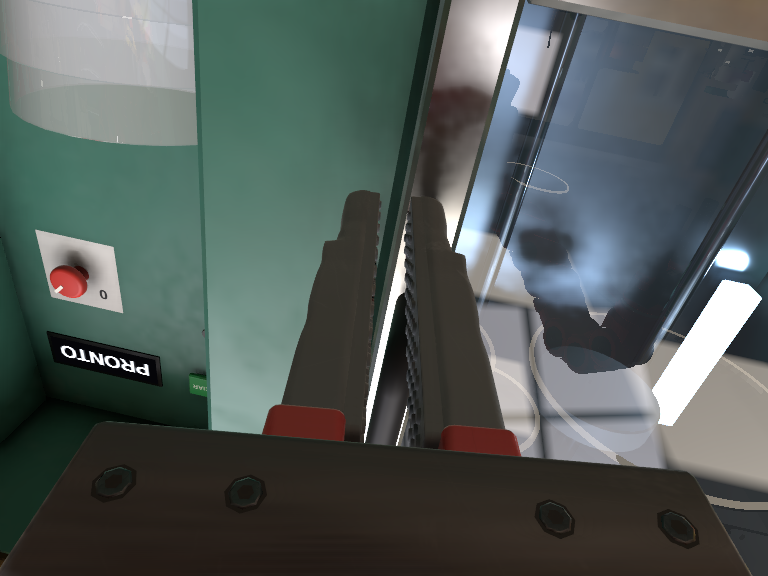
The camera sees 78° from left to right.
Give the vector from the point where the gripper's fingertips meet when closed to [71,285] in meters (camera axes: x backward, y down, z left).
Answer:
(-0.288, 0.023, 0.301)

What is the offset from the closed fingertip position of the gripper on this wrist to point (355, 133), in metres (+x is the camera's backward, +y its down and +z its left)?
(-0.011, -0.033, 0.014)

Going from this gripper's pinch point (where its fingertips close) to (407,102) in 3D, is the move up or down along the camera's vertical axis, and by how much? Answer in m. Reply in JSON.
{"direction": "up", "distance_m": 0.041}

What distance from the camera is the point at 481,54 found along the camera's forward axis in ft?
0.48

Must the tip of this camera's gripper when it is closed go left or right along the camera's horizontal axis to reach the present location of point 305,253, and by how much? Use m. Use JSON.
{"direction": "left", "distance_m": 0.037}

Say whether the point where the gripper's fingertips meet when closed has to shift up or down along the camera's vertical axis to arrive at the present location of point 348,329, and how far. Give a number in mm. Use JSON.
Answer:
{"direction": "down", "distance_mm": 34}

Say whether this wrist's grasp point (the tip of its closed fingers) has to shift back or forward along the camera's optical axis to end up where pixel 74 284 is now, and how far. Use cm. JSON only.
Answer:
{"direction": "forward", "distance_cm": 28.7}

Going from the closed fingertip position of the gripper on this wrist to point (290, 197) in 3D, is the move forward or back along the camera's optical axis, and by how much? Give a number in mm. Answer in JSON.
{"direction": "forward", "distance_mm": 28}

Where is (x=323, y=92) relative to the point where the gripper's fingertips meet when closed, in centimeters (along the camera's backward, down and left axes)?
(-0.6, -4.5, 2.5)

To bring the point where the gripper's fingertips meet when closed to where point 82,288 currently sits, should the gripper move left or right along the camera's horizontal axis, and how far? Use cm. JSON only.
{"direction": "left", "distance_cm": 29.2}

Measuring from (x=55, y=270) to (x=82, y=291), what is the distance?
0.096ft

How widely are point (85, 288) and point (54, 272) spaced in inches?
1.15

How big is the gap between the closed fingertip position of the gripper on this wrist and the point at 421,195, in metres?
0.01

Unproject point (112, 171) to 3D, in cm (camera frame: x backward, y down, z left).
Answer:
(-41.2, -10.1, 23.5)

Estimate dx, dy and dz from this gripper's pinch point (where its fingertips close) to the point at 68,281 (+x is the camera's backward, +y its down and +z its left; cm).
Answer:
(-28.6, 1.9, 30.2)

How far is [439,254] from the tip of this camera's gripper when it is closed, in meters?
0.04

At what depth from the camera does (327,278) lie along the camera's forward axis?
11.3cm

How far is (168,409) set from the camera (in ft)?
1.84

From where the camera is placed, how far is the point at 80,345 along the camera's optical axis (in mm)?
523

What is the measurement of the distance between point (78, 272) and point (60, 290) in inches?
1.11
